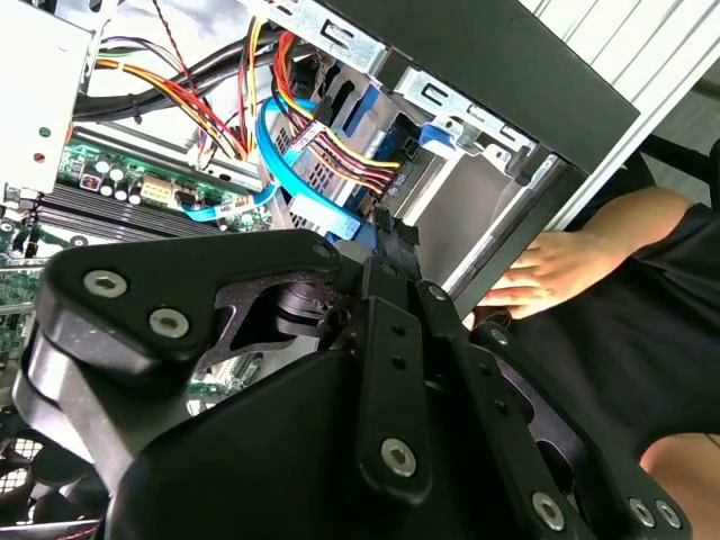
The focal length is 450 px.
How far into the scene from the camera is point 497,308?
0.519m

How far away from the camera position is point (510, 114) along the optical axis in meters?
0.190

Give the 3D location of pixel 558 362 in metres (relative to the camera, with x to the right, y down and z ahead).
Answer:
(0.304, 0.144, 0.673)

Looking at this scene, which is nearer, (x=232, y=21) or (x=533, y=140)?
(x=533, y=140)

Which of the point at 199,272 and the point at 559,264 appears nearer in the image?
the point at 199,272

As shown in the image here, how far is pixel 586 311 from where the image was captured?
66.4 centimetres

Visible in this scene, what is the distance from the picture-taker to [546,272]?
0.499 metres

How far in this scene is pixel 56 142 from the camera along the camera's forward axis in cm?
15.1

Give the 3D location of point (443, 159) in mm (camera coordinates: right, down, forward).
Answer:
(42, -54, 221)

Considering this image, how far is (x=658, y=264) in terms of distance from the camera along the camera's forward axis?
58.5cm

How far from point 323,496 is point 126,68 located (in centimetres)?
24.5

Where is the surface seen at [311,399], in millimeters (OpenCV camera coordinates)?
(-8, 23, 76)

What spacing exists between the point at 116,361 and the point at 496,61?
0.168m

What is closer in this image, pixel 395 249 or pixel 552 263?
pixel 395 249

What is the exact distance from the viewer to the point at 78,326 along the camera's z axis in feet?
0.211

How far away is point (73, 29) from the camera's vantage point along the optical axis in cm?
13.3

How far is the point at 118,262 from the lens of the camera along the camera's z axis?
7.5 cm

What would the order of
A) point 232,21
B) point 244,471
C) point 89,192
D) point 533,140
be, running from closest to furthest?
point 244,471 → point 533,140 → point 232,21 → point 89,192

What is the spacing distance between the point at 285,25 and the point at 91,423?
132 mm

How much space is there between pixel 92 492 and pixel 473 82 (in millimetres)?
386

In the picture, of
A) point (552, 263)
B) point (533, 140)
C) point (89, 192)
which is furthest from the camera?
point (552, 263)

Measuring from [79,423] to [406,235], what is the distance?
113 mm

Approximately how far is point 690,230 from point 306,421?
667 millimetres
